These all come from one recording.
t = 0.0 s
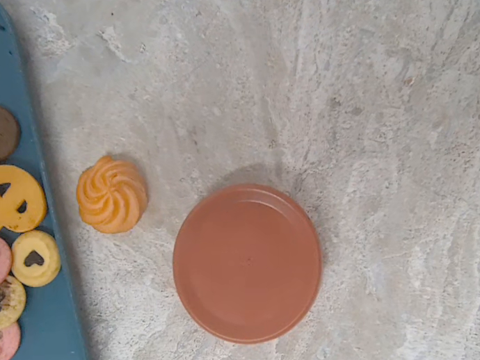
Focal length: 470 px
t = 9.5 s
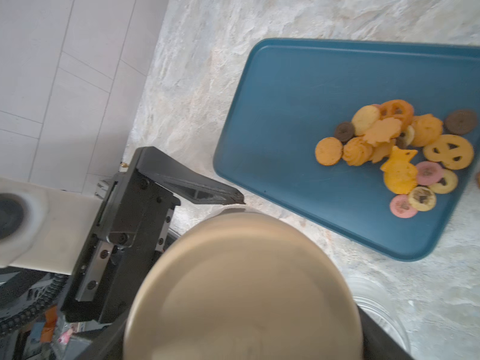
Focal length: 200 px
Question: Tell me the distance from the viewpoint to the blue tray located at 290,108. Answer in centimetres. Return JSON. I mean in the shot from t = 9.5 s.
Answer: {"answer_cm": 37.2}

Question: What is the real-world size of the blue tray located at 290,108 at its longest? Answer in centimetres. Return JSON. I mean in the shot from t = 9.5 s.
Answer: {"answer_cm": 39.7}

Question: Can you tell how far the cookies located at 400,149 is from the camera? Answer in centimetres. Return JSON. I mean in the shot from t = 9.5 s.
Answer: {"answer_cm": 25.8}

